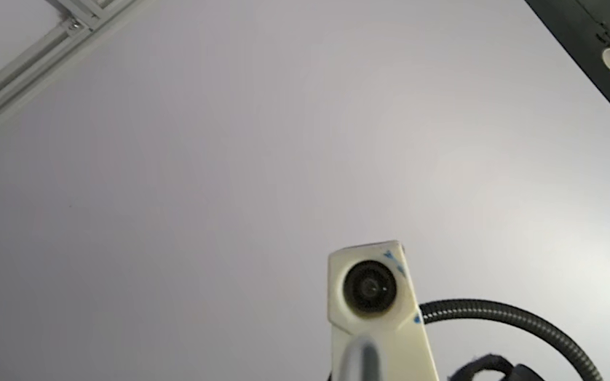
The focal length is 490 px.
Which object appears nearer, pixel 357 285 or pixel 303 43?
pixel 357 285

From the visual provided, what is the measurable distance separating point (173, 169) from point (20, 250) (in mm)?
236

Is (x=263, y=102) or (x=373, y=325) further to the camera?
(x=263, y=102)

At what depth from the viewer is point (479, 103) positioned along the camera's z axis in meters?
0.739

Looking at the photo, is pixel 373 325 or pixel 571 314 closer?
pixel 373 325

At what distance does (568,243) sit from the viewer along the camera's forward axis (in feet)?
2.347

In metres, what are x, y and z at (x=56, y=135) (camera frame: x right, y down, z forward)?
(-0.360, -0.078, 0.764)

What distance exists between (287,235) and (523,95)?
1.375ft

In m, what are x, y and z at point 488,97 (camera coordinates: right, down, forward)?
(0.290, -0.137, 0.739)

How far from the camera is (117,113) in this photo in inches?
30.06

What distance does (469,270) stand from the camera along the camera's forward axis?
0.721m

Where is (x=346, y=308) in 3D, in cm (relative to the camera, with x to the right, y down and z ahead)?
(1.7, 4.3, 19.3)

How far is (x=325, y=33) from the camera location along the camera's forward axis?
75.9 centimetres

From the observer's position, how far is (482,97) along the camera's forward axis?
73.9cm

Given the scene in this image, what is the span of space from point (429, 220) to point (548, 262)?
19.1cm

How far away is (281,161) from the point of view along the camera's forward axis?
0.748 meters

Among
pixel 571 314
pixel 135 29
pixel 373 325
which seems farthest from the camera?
pixel 135 29

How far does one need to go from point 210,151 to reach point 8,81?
0.304 meters

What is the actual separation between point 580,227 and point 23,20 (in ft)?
2.801

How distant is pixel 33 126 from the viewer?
76.6 centimetres

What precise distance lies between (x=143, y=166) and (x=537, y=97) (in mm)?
613

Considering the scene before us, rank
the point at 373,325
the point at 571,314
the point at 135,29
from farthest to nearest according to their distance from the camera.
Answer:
the point at 135,29 > the point at 571,314 > the point at 373,325

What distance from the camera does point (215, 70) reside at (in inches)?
30.00
